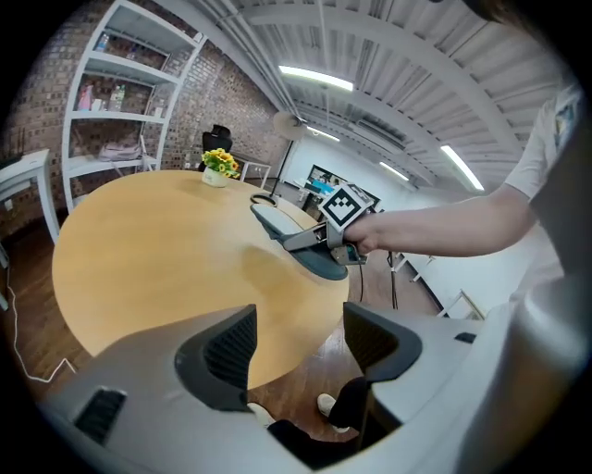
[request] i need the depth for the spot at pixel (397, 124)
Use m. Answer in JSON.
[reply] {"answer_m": 2.01}
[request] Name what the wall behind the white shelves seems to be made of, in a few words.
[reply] Brick
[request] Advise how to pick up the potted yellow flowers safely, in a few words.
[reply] Grip the pot, not the blooms
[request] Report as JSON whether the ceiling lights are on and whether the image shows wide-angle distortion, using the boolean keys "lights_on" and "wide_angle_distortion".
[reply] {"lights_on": true, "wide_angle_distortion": true}
